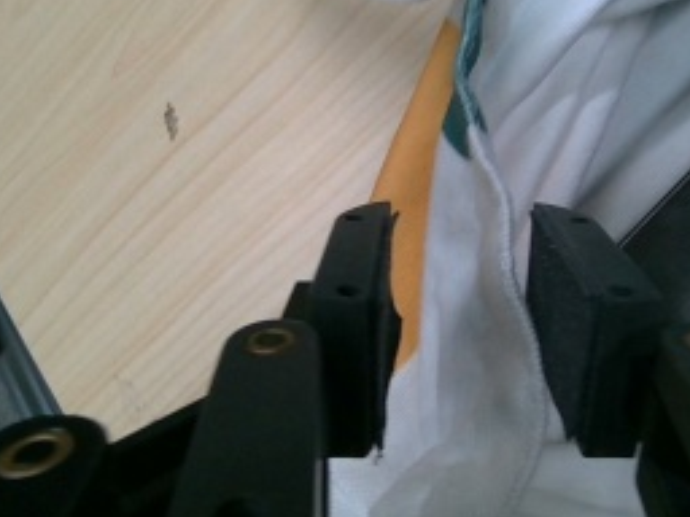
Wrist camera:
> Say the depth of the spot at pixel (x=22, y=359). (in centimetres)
around 110.1 centimeters
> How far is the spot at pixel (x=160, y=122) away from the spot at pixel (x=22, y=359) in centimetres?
around 100.7 centimeters
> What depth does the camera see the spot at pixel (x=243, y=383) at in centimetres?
around 6.9 centimeters
